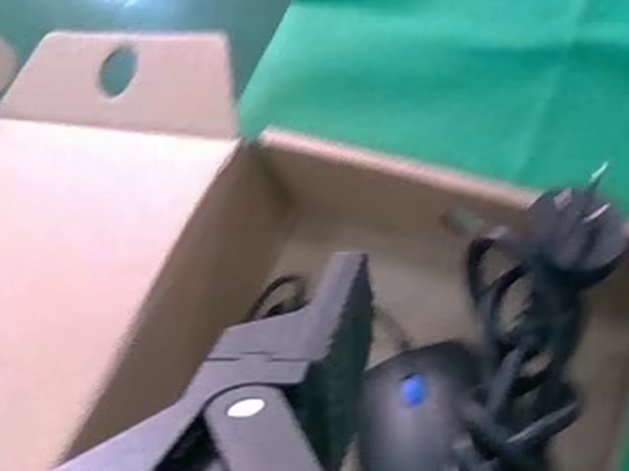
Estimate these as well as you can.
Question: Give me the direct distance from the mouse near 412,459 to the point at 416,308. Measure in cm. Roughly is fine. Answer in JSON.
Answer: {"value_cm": 8}

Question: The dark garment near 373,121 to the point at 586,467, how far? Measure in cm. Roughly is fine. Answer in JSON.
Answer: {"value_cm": null}

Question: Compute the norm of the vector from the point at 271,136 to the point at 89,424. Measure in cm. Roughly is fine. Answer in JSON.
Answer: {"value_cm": 13}

